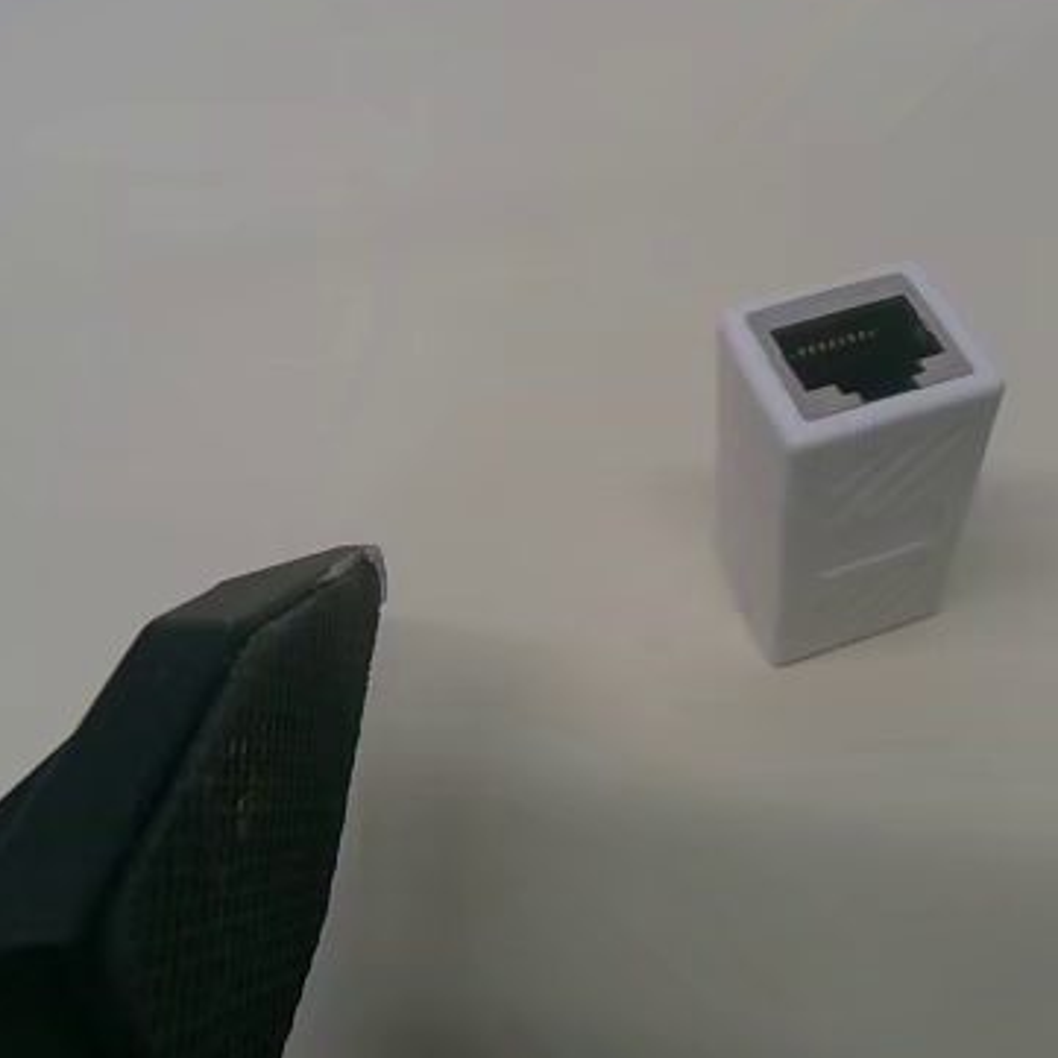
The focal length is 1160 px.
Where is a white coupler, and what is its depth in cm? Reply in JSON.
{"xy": [860, 461], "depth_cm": 9.7}
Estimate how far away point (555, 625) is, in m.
0.118
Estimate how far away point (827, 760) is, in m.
0.109
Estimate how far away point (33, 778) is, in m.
0.063
